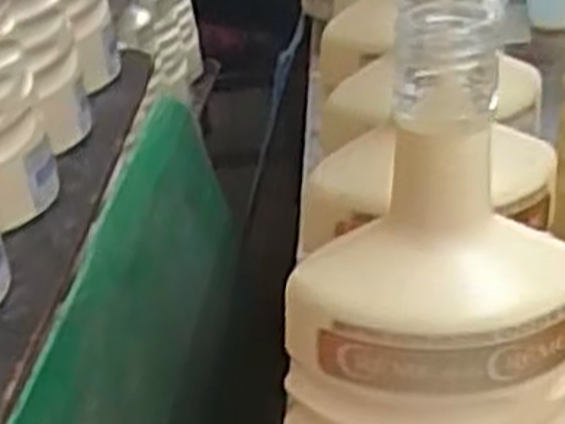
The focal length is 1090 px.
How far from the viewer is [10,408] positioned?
0.58 metres

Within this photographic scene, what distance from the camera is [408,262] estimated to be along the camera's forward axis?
352mm

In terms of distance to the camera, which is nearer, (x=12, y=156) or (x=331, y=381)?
(x=331, y=381)

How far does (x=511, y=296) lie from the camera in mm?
352

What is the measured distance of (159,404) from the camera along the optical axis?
778 mm

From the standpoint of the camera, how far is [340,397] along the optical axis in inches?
14.75

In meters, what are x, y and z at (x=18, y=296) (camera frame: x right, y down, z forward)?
(-0.164, 0.052, 0.668)

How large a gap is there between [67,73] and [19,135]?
0.310 feet

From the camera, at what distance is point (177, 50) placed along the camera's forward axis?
1.35 meters

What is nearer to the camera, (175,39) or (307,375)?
(307,375)

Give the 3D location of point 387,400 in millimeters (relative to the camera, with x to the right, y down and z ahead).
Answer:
(35, 63, 366)

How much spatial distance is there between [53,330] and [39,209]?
127 millimetres

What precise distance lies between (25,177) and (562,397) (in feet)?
1.46

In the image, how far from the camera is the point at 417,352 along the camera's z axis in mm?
353

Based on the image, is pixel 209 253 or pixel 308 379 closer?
pixel 308 379

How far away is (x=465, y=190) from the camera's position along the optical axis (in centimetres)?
36.3

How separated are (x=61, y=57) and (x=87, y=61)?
0.05 metres

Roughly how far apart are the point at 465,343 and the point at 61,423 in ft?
1.15

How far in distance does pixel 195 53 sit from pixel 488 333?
110.2cm

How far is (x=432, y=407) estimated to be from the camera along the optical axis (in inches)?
14.28

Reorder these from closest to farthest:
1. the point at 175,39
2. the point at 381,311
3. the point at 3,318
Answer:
the point at 381,311 → the point at 3,318 → the point at 175,39

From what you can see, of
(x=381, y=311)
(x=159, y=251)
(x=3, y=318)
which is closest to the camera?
(x=381, y=311)

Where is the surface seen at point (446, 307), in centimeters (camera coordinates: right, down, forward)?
(5.1, 3.0, 34.8)
